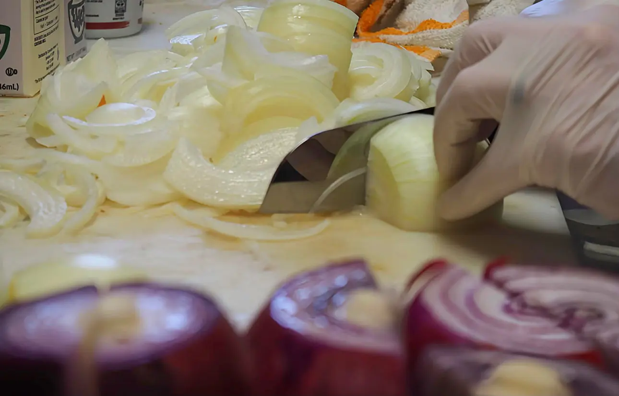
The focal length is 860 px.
pixel [365, 236] behind the sliced red onion at [482, 319] (depth): 13cm
camera proximity pixel [319, 10] vs the metal object under hand at [326, 170]: the metal object under hand at [326, 170]
pixel [140, 298]-the white onion slice at [245, 228] closer to camera: pixel [140, 298]
pixel [511, 167] depth value: 40cm
